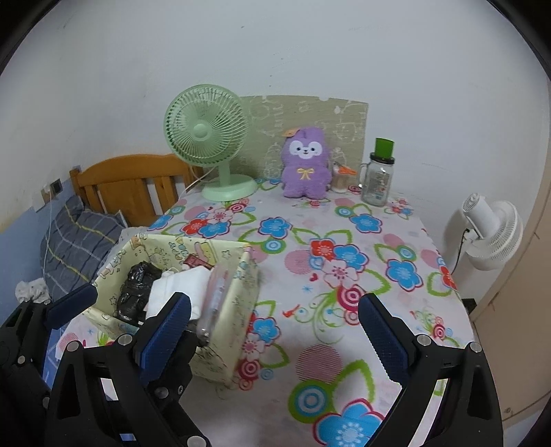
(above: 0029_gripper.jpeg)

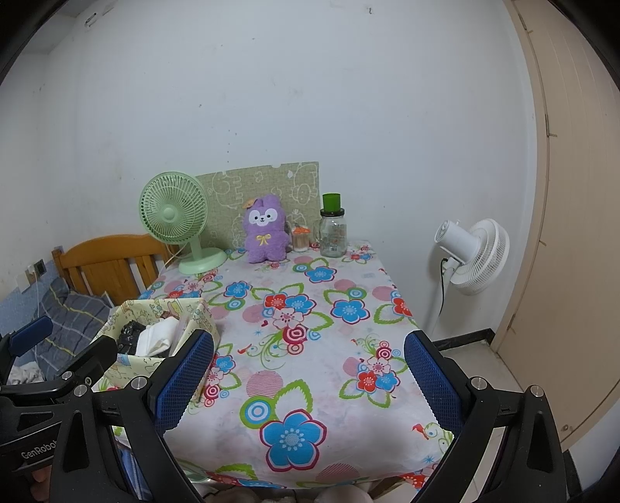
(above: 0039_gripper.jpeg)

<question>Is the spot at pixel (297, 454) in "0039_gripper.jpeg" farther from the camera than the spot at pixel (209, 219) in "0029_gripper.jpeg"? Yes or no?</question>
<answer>no</answer>
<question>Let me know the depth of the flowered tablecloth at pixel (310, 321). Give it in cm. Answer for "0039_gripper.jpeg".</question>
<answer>46.3</answer>
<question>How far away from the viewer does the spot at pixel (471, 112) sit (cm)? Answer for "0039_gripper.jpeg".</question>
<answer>62.3</answer>
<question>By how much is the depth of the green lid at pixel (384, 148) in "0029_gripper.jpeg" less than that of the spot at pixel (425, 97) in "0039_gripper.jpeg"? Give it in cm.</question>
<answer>15.7</answer>
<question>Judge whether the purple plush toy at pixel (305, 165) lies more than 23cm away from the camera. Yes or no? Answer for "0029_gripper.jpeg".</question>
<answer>yes</answer>
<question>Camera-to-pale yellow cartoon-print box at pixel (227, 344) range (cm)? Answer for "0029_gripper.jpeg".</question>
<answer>17.9</answer>
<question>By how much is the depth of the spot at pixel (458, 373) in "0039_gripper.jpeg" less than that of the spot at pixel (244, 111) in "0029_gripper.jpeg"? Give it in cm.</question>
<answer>35.3</answer>
